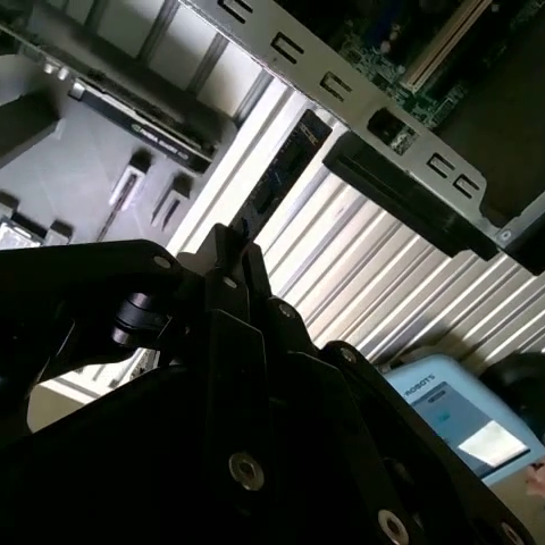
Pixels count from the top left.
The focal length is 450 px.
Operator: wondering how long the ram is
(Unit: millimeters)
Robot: The object referred to as the ram is roughly 40 millimetres long.
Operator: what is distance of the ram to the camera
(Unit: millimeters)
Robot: In this image, the depth of the ram is roughly 142 millimetres.
